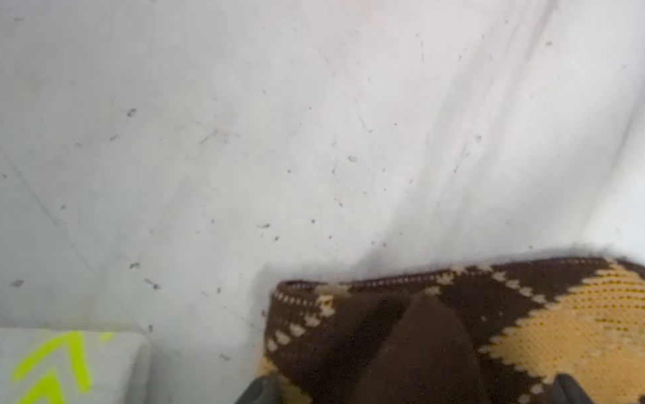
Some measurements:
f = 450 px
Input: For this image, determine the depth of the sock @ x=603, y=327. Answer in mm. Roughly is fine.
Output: 94
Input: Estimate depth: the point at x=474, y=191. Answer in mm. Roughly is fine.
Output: 105
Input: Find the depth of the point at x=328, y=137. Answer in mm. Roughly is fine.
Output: 108
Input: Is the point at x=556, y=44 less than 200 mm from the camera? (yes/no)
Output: Yes.
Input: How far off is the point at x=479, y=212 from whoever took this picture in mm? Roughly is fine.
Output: 105
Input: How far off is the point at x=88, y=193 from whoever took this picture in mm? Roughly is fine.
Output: 113
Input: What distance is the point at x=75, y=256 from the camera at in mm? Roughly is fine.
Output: 113
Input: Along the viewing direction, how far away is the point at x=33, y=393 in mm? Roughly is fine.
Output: 105
